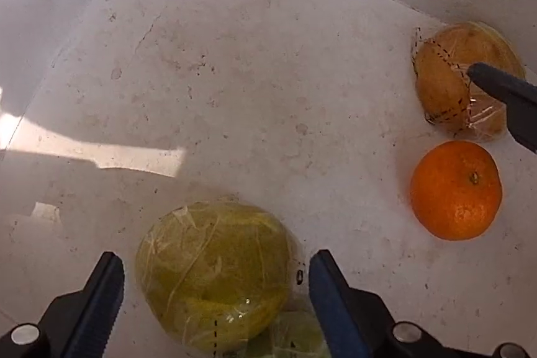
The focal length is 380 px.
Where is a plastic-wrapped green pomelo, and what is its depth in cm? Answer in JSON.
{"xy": [213, 265], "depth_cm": 12.0}
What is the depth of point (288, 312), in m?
0.136
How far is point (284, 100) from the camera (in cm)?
17.2
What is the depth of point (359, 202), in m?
0.157
